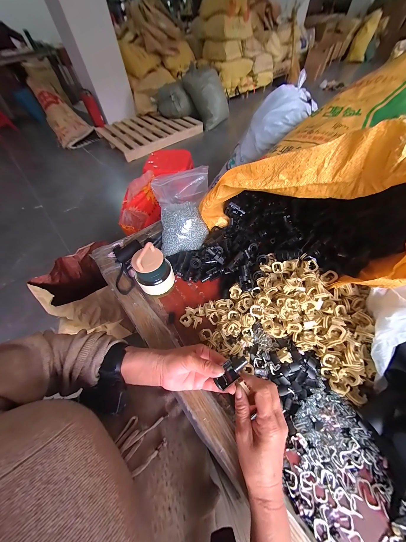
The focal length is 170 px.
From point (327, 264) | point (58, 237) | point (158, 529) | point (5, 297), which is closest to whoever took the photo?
point (158, 529)

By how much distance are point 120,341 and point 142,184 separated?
2.195 feet

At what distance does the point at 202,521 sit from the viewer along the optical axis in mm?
239

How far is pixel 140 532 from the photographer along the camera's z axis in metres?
0.154

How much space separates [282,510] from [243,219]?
1.713 feet

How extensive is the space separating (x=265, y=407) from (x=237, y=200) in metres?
0.463

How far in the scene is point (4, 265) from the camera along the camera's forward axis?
1419 mm

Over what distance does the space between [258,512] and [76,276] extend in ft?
2.829

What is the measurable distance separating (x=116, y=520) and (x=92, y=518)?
0.021 meters

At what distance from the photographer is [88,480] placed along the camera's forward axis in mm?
158

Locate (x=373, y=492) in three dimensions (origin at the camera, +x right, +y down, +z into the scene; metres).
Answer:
(0.237, 0.308, 0.241)

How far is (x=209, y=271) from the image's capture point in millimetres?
422

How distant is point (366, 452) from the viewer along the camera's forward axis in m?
0.257

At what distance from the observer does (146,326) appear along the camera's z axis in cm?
35.9

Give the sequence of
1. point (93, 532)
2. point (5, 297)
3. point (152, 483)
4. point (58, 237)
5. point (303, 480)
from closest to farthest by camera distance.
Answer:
point (93, 532), point (152, 483), point (303, 480), point (5, 297), point (58, 237)

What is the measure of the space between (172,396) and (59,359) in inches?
8.46

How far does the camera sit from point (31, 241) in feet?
4.982

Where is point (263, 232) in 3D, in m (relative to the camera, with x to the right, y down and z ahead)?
(0.157, -0.100, 0.449)

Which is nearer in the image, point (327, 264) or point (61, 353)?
point (61, 353)

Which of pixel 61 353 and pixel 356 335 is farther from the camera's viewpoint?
pixel 356 335

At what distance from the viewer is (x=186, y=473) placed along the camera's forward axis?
0.257 m

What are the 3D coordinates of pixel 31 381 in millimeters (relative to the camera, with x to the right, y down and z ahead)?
(-218, 140, 221)

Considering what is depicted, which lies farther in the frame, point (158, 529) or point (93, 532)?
point (158, 529)
